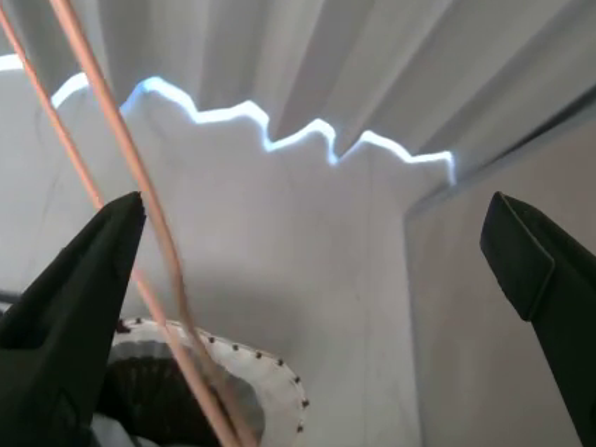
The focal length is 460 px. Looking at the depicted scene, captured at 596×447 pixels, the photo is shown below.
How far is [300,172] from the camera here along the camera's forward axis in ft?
4.156

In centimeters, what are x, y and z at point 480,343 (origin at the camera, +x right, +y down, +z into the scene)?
(38.7, 25.7, 98.8)

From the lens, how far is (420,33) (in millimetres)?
894

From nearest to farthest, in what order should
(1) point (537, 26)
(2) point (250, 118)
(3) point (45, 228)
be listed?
(1) point (537, 26)
(3) point (45, 228)
(2) point (250, 118)

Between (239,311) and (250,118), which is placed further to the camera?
(250,118)

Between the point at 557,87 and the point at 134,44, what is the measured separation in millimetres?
972

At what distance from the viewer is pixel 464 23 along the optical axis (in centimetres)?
89.9

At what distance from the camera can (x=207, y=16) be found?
3.004 ft

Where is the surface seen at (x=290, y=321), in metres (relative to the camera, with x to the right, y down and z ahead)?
(-0.021, 0.238, 1.116)

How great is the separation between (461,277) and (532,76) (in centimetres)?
48.5

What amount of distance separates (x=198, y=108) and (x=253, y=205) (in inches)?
11.84

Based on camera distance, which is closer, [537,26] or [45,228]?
[537,26]

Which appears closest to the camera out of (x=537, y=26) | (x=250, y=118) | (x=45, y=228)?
(x=537, y=26)

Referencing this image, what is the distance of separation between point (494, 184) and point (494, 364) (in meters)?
0.394

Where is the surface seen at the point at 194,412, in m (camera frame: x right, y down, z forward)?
(-0.212, 0.387, 0.926)

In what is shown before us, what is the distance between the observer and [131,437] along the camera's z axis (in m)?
0.871

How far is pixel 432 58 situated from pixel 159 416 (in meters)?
0.943

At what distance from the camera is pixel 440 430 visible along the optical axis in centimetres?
104.4

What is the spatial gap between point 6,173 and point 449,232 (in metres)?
1.083

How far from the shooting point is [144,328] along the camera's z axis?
0.597m

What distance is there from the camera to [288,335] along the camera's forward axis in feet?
3.617

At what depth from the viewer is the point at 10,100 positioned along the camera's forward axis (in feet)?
3.631

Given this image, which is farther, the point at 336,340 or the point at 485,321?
the point at 336,340
